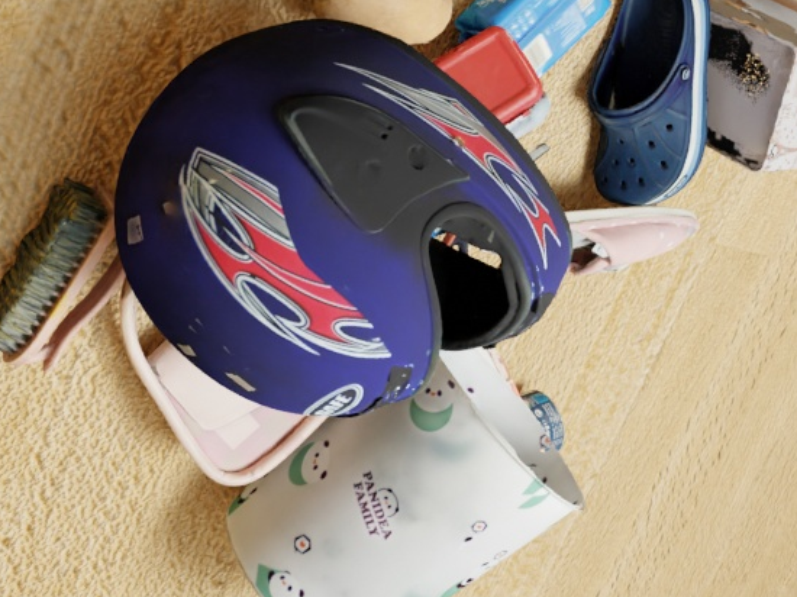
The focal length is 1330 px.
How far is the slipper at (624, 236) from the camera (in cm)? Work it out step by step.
Opposite edges: (571, 243), (696, 232)
True size across the view ≈ 12.5 cm
Apparent size = √((696 - 571)² + (243 - 232)²) = 125 px
Distance from the camera = focal length · true size / apparent size = 1330 · 12.5 / 125 = 133.0 cm
